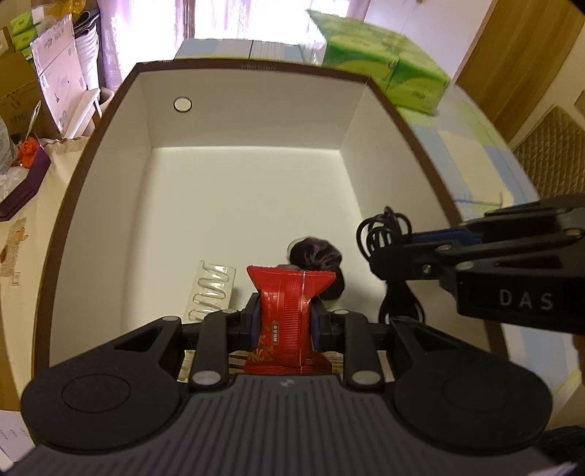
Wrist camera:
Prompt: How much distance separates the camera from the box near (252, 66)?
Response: 0.230 m

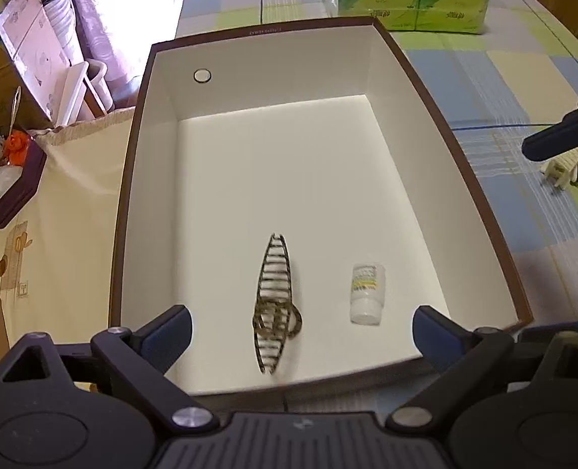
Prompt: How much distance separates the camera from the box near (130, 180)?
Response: 0.259 m

